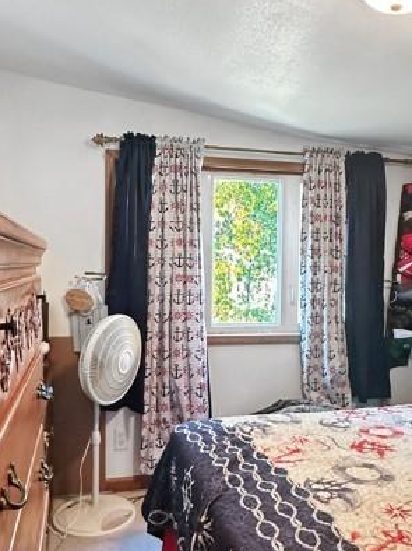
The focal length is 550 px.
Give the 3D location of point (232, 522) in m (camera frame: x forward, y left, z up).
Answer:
(1.51, -0.08, -0.72)

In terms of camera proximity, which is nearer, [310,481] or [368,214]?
[310,481]

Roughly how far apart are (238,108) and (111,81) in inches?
29.1

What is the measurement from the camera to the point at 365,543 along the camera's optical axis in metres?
1.33

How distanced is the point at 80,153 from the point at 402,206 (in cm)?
219

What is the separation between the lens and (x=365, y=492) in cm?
166

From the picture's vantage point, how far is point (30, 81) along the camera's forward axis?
3488mm

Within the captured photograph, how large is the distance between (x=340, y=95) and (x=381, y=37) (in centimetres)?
67

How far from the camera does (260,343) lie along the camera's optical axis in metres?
3.79

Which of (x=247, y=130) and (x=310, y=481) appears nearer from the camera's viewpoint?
(x=310, y=481)

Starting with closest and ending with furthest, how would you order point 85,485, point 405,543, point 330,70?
1. point 405,543
2. point 330,70
3. point 85,485

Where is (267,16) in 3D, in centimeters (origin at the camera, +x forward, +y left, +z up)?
(232, -24, 97)

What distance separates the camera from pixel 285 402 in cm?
364

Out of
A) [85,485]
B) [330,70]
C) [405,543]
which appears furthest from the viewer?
[85,485]

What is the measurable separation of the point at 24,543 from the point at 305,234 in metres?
3.06

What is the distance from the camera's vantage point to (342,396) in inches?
146

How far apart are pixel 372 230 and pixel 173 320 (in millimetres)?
1496

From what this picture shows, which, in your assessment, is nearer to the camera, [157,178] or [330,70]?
[330,70]

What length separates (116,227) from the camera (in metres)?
3.48

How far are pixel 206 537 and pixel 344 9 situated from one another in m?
1.92

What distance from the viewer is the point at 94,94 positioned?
3.58 m

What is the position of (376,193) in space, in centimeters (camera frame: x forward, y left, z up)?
(385, -116, 53)

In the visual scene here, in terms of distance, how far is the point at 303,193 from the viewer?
379cm
